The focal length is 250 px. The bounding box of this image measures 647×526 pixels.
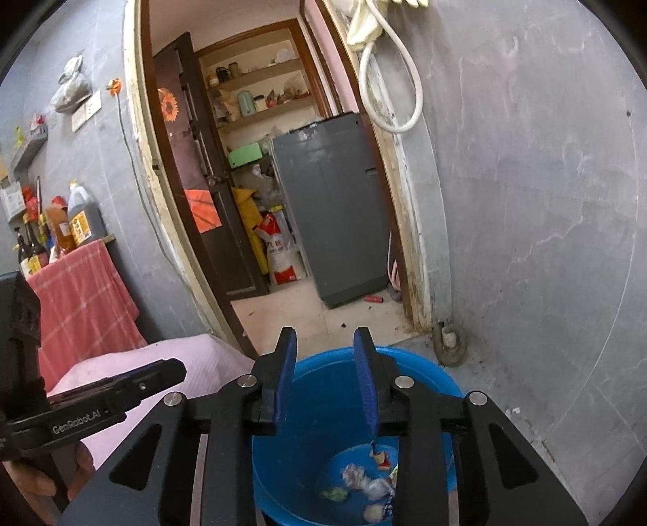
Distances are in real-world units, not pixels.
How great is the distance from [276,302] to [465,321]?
1.07 metres

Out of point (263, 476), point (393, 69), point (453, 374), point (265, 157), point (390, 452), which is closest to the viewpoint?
point (263, 476)

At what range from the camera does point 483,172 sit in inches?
17.45

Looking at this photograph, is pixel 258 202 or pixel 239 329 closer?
pixel 239 329

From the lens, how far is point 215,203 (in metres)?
1.38

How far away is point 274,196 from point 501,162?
1.43 metres

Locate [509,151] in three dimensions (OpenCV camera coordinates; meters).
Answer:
(0.363, -0.228, 0.334)

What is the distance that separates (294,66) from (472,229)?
1887mm

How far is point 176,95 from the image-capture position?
1.10 m

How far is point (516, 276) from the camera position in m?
0.43

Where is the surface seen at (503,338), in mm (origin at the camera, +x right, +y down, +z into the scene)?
(494, 184, 523)

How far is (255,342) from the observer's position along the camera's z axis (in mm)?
1173

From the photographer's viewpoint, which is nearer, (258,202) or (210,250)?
(210,250)

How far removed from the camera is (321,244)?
1.10 metres

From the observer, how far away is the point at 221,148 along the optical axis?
4.592ft

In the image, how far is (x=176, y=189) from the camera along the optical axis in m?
0.69

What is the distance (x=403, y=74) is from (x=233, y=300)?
158.9 centimetres
